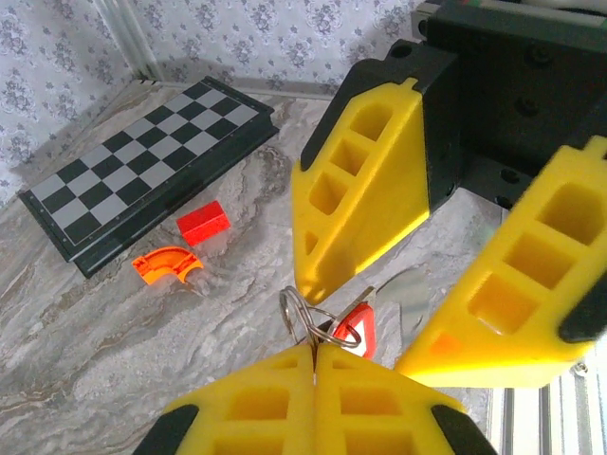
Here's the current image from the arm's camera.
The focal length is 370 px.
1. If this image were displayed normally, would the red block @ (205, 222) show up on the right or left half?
left
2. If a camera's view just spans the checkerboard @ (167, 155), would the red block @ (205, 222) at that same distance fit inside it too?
yes
